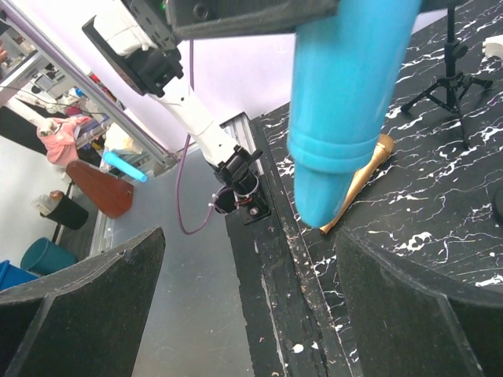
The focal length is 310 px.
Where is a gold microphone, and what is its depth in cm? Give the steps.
Pixel: (385, 145)
Edges: (327, 233), (390, 137)
Size in the image = sqrt((390 - 327)^2 + (233 - 137)^2) = 115 px
True size: about 22.6 cm
Depth = focal length * true size / size in the image = 310 * 22.6 / 115 = 60.9 cm
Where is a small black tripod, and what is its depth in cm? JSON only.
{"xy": [454, 80], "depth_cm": 54.1}
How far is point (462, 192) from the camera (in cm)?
51.7
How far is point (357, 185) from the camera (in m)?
0.59
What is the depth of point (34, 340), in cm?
6.0
